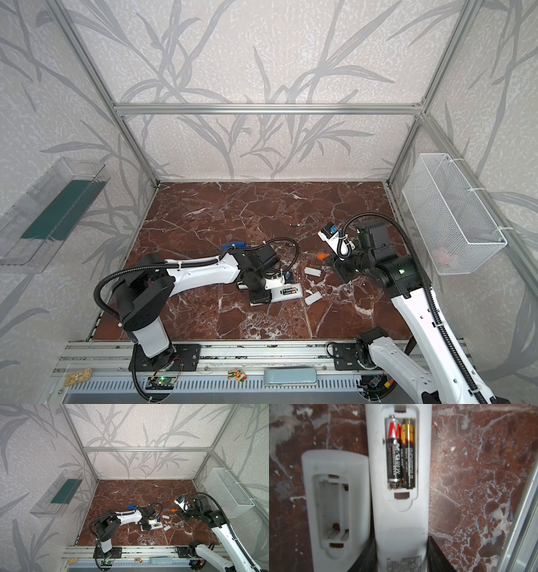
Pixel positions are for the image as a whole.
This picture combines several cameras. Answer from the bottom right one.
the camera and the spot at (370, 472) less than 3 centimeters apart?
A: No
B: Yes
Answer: A
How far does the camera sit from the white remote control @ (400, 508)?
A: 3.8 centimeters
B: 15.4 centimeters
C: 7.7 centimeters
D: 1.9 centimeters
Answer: C
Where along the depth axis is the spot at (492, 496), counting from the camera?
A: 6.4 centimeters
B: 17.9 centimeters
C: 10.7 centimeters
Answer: C
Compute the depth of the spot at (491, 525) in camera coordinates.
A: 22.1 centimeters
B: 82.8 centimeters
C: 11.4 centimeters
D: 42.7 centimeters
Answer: C
